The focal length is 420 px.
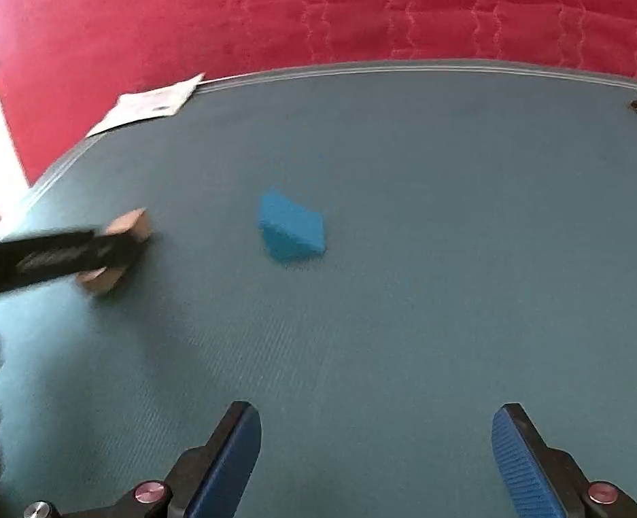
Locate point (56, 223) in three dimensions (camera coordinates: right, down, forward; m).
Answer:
(-0.230, -0.036, 0.313)

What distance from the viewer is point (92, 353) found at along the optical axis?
19.2cm

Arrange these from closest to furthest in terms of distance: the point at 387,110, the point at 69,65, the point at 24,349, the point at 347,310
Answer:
1. the point at 347,310
2. the point at 24,349
3. the point at 387,110
4. the point at 69,65

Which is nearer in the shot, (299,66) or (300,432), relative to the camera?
(300,432)

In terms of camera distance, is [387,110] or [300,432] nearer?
[300,432]

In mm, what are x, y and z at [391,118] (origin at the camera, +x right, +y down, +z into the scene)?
(56, -113, 320)

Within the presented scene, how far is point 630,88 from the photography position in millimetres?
331

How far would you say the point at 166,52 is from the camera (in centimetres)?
51.5

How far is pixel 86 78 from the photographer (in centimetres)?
56.7

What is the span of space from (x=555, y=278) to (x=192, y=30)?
53.0cm

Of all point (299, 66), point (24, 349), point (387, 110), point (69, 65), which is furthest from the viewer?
point (69, 65)

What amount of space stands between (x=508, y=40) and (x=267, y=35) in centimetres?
28.7

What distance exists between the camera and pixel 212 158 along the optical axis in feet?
1.06

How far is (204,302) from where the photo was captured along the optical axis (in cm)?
20.2

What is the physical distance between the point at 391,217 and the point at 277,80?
0.994ft

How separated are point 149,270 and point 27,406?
0.11 metres

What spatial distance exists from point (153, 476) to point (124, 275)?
0.13 meters

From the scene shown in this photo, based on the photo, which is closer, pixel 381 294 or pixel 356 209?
pixel 381 294

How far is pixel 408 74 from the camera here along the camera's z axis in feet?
1.30

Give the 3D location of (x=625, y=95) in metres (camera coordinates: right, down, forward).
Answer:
(0.301, -0.176, 0.316)

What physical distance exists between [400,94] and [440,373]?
28.3 centimetres

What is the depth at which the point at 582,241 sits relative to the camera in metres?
0.18

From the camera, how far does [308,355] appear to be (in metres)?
0.17
